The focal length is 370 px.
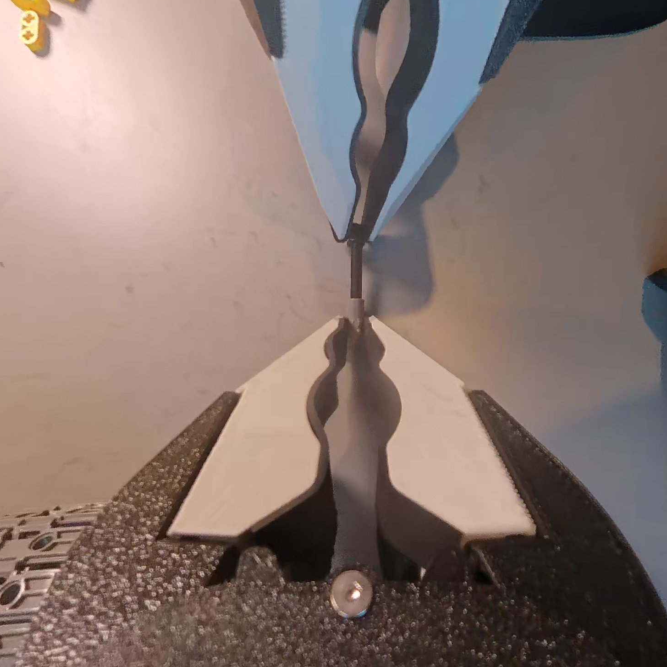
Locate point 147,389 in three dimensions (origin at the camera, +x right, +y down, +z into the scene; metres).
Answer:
(-0.075, 0.025, 0.157)

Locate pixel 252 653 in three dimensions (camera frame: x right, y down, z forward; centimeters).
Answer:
(-1.0, 4.0, 4.4)

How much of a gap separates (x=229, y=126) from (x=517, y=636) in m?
0.197

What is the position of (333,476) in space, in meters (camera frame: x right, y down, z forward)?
(0.001, 0.060, 0.147)

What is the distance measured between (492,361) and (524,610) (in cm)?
11.7

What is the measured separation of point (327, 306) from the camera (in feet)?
0.523

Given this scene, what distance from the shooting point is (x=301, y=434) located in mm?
83

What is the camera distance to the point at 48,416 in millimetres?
157

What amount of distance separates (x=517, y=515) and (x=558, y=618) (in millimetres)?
16

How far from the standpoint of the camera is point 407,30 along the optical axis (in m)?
0.132

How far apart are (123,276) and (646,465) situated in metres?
0.234

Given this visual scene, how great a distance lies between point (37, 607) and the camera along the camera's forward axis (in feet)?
0.318

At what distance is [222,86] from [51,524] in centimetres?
18.3

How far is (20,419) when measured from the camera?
6.19 inches

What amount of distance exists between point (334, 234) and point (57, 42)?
0.503 ft

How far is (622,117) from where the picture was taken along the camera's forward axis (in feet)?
0.545

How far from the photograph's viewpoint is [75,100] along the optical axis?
181 millimetres

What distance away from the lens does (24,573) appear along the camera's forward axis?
10.4 centimetres
